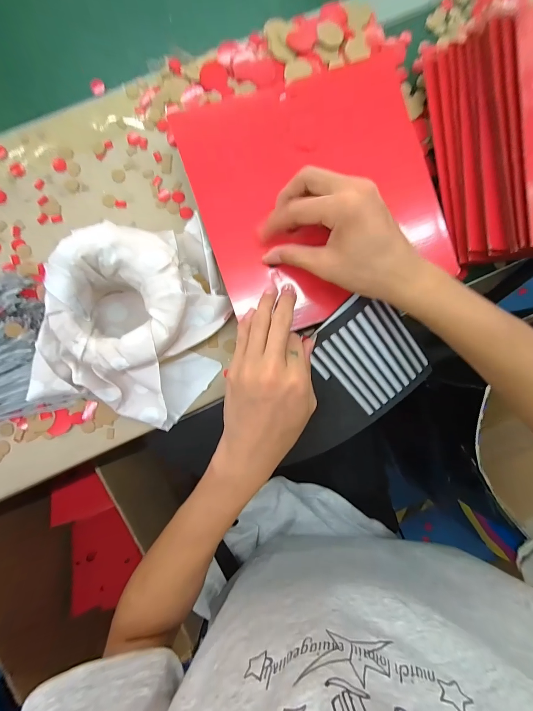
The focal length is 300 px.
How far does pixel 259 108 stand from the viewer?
11.00 inches

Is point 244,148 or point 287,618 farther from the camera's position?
point 244,148

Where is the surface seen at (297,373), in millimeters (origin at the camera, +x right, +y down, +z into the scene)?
(24, 14, 235)

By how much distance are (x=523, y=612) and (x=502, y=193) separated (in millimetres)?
349

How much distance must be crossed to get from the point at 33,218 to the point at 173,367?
0.21 metres

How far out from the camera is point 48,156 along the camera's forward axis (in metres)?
0.31

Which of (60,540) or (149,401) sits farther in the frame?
(60,540)

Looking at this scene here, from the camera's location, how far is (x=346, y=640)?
19.2 cm

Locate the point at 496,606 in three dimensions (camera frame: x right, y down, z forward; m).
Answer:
(0.188, 0.205, 0.244)

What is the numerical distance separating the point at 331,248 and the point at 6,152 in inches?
13.64

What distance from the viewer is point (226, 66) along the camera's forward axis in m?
0.31

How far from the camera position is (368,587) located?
0.25 meters

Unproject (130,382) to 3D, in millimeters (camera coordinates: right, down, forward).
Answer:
(-132, 27, 292)

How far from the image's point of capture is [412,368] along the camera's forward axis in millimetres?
312

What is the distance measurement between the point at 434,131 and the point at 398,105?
53mm

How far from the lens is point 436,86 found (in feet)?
1.00

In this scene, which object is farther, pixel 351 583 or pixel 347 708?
pixel 351 583

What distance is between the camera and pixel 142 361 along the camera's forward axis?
0.839 ft

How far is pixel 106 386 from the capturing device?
0.28m

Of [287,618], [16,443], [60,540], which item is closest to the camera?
[287,618]

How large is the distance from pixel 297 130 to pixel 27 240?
290mm

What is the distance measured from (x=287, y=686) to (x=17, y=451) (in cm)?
30.9

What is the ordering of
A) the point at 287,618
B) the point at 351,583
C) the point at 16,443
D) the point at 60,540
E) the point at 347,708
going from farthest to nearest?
the point at 60,540
the point at 16,443
the point at 351,583
the point at 287,618
the point at 347,708
